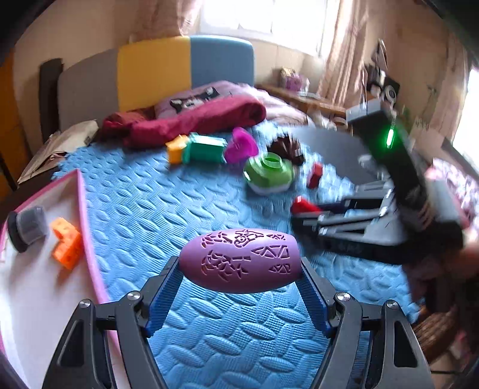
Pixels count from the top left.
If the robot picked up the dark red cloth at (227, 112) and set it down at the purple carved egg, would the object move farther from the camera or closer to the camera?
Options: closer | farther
closer
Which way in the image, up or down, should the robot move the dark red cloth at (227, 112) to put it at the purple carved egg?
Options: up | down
down
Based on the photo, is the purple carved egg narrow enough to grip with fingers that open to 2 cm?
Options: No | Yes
No
